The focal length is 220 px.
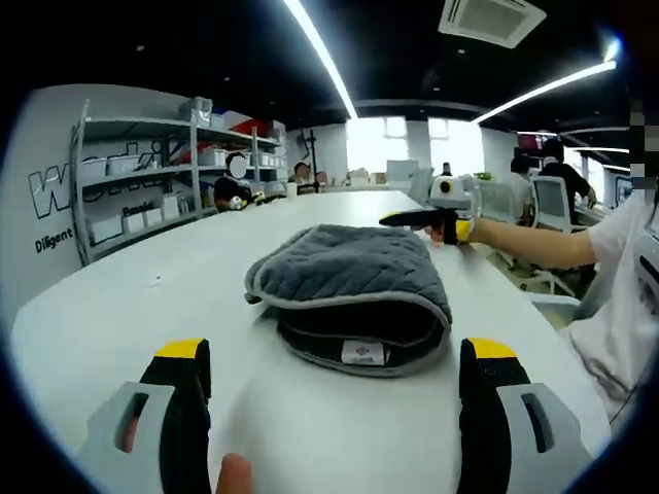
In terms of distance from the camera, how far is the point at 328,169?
597.5 centimetres

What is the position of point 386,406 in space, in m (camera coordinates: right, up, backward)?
(0.034, -0.103, -0.111)

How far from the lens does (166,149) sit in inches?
81.05

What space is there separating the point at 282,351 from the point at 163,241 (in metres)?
0.770

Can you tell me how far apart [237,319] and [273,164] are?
176.40 inches

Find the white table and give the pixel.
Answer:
(124,298)

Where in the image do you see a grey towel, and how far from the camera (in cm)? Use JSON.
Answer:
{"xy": [350, 283], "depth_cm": 14.4}

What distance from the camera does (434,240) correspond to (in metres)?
0.408

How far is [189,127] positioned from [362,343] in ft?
9.401

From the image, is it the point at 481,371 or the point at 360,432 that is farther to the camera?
the point at 360,432

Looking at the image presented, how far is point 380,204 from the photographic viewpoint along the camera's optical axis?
1048 millimetres

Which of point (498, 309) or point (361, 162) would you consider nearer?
point (498, 309)

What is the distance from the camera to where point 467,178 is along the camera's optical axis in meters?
0.351

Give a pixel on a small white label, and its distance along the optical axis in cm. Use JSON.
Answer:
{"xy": [362, 353], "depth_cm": 14.4}

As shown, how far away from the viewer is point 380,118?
5300mm

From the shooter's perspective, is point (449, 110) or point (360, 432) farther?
point (449, 110)

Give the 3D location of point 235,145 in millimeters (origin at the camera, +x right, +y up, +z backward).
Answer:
(-1873, 1935, -3545)

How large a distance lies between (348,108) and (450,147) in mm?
3134

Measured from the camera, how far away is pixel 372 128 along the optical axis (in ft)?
17.827

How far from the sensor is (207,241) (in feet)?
1.892
